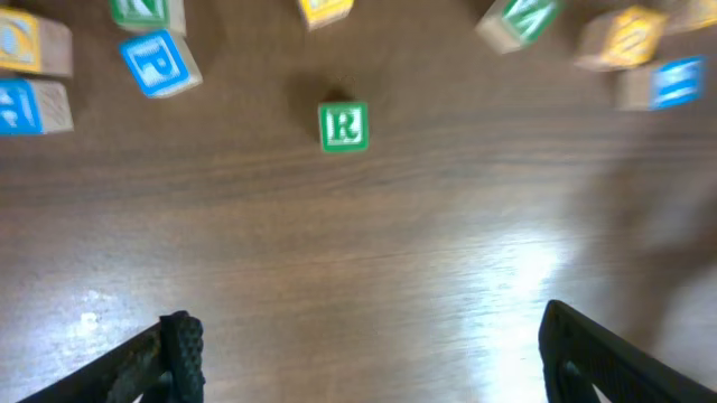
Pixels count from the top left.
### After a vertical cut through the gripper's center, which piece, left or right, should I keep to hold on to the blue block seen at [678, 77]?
right

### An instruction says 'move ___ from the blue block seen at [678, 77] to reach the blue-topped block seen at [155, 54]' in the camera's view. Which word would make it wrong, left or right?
right

